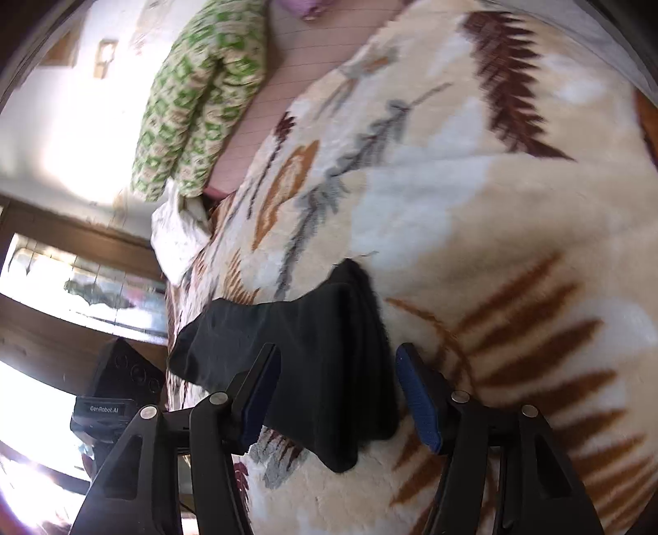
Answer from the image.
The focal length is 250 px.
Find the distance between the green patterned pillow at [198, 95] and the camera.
28.3 cm
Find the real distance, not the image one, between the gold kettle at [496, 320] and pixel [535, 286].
The camera can't see the gold kettle from here.
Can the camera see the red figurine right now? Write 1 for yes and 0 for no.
0
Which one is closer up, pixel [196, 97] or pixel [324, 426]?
pixel [324, 426]
